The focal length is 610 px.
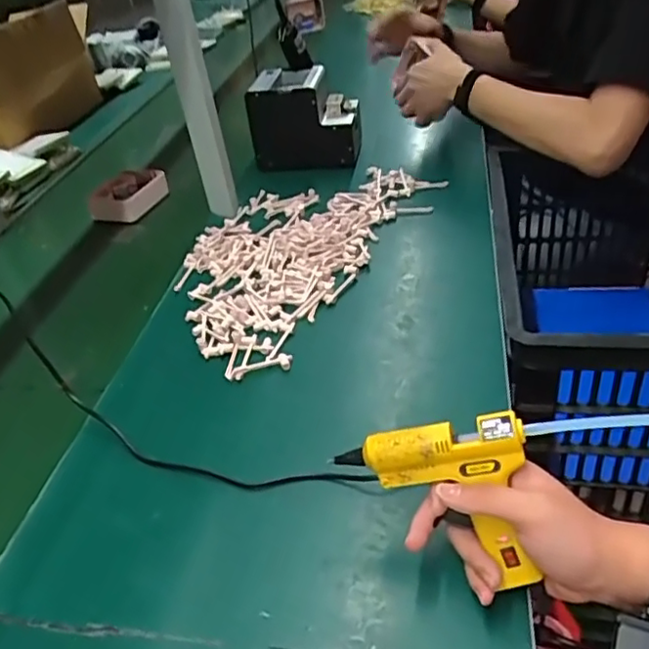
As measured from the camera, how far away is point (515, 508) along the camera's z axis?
415 millimetres

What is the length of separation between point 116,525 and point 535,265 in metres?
0.780

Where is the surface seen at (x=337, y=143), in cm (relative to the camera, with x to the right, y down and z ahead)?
(2.3, -31.8, 107.4)

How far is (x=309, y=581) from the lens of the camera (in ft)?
1.605

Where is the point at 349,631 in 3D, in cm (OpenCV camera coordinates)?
(1.8, 22.7, 45.3)

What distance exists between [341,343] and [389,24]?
0.682m

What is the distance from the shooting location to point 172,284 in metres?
0.857

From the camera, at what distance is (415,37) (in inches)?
42.24

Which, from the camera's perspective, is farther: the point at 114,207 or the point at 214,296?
the point at 114,207

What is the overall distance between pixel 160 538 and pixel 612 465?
0.479 m

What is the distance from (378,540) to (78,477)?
11.28 inches

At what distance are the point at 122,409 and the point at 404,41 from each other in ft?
2.679

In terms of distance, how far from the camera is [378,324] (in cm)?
75.0

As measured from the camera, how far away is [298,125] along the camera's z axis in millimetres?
1056

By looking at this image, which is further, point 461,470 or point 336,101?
point 336,101

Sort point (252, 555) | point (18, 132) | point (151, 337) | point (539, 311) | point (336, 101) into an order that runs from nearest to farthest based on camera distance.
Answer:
1. point (252, 555)
2. point (151, 337)
3. point (539, 311)
4. point (336, 101)
5. point (18, 132)

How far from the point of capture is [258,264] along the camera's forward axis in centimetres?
85.7

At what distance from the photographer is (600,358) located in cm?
56.3

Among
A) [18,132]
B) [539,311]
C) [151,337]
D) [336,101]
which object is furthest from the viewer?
[18,132]

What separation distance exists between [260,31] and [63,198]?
4.793ft

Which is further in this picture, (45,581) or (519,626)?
(45,581)

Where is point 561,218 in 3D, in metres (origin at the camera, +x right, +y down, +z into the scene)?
(0.447, -0.200, 1.155)

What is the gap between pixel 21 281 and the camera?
3.635 feet
